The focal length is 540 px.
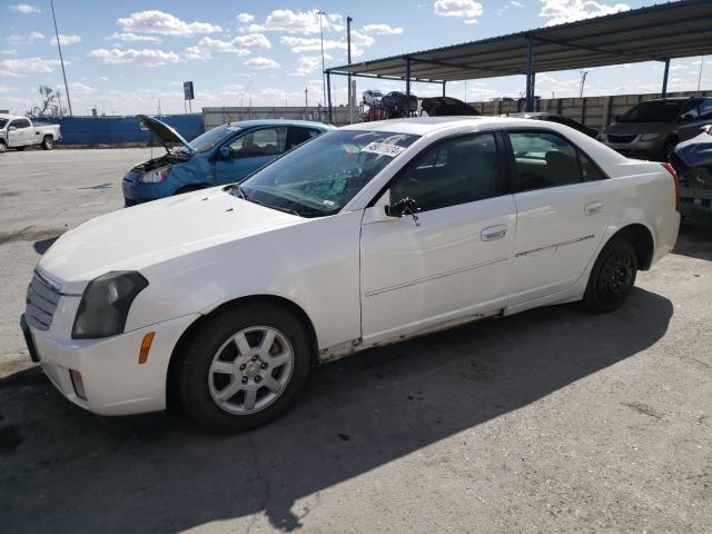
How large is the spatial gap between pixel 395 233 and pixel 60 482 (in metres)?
2.09

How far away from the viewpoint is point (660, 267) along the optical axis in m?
5.62

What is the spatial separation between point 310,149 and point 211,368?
1934 millimetres

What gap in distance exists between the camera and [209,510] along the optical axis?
2.32m

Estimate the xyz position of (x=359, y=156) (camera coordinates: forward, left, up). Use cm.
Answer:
(348, -3, 72)

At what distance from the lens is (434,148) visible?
3.35 meters

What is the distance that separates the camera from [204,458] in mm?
2666

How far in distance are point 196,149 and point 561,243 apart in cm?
540

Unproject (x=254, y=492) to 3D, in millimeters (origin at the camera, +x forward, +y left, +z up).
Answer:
(2426, 460, -1018)

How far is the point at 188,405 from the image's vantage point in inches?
106

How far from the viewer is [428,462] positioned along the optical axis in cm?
262

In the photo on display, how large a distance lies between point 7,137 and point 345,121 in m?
20.7

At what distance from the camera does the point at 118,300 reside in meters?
2.49

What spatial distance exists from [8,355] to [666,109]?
1436 centimetres

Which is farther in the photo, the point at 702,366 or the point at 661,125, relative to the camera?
the point at 661,125

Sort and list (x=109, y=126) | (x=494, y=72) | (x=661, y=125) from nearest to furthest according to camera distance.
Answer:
1. (x=661, y=125)
2. (x=494, y=72)
3. (x=109, y=126)

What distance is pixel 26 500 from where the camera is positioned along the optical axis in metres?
2.38

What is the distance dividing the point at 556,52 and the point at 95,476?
60.0ft

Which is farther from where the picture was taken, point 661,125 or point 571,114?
point 571,114

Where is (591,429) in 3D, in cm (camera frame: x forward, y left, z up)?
(285, -125, -87)

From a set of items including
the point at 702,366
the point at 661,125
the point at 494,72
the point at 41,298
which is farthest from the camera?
the point at 494,72

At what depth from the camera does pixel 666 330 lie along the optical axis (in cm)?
407

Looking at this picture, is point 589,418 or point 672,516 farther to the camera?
point 589,418
